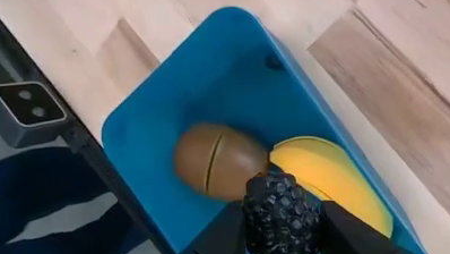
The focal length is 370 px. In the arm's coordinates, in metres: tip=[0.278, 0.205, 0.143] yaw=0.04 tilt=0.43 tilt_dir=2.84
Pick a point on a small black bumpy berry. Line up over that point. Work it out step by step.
Small black bumpy berry: pixel (280, 209)
Where the gripper would land: (287, 216)
Error right in the image ≈ 0.002 m
Error up in the image ≈ 0.007 m
Image right, in the arm's axes = (cos(yaw), sin(yaw)) = (cos(0.04), sin(0.04)) = (0.999, 0.040)
Image up, in the arm's axes = (-sin(yaw), cos(yaw)) = (-0.040, 0.999)
Move = error right · image right + error up · image up = 0.002 · (0.999, 0.040) + 0.007 · (-0.040, 0.999) = (0.002, 0.007) m
Goal = tip + move = (0.278, 0.205) + (0.002, 0.007) = (0.280, 0.212) m
Distance to move = √(0.002² + 0.007²) = 0.007 m
Lined up to begin with (within 0.02 m)? 0.007 < 0.02, so yes
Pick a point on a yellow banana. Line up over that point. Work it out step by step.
Yellow banana: pixel (308, 155)
Where the gripper would land: (287, 216)
Error right in the image ≈ -0.024 m, after correcting for the viewing angle (in raw pixels, the point is right of the landing spot)
Error up in the image ≈ -0.009 m, after correcting for the viewing angle (in raw pixels, the point is above the landing spot)
Image right, in the arm's axes = (cos(yaw), sin(yaw)) = (cos(0.04), sin(0.04)) = (0.999, 0.040)
Image up, in the arm's axes = (-sin(yaw), cos(yaw)) = (-0.040, 0.999)
Move = error right · image right + error up · image up = -0.024 · (0.999, 0.040) + (-0.009) · (-0.040, 0.999) = (-0.024, -0.010) m
Goal = tip + move = (0.278, 0.205) + (-0.024, -0.010) = (0.254, 0.195) m
Distance to move = √((-0.024)² + (-0.010)²) = 0.026 m
Lined up to begin with (within 0.02 m)? 0.026 ≥ 0.02, so no
